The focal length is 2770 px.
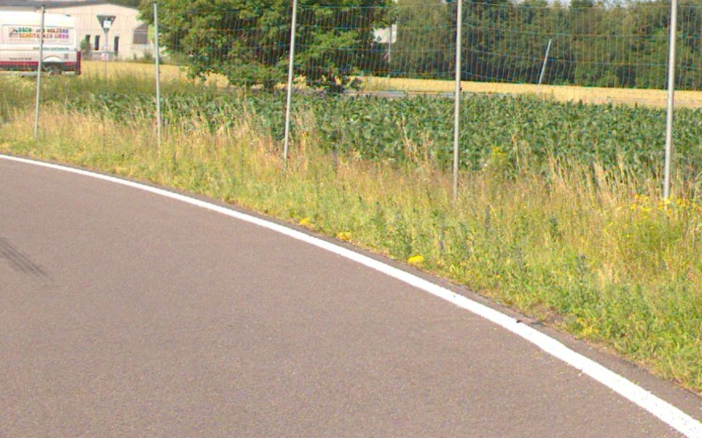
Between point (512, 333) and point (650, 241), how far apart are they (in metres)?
3.63

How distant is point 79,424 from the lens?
463 inches

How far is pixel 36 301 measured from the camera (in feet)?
56.2

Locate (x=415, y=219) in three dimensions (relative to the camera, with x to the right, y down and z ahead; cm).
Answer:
(51, 0, 2209)

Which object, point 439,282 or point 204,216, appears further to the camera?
point 204,216

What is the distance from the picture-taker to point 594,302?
15753 millimetres

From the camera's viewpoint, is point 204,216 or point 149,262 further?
point 204,216

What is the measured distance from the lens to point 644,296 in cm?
1530

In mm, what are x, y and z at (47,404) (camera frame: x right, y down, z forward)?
(-1346, 817, 12439)

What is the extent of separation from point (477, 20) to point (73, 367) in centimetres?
1016

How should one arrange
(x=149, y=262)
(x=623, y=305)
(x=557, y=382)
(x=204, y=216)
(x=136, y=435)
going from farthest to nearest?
(x=204, y=216)
(x=149, y=262)
(x=623, y=305)
(x=557, y=382)
(x=136, y=435)

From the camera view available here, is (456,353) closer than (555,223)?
Yes

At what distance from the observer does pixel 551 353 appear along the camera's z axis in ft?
46.4

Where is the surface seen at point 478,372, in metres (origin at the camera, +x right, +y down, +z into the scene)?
(0.62, 0.74, 13.42)

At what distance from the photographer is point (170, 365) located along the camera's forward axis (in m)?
13.8

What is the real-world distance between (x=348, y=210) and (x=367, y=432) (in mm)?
12016

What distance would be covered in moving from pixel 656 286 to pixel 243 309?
2520mm

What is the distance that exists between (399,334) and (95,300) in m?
2.92

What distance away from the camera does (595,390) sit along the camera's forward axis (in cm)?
1266

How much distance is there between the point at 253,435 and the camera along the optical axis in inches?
450

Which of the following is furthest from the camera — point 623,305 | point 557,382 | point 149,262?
point 149,262

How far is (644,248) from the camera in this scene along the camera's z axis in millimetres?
18456

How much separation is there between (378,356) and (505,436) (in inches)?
116
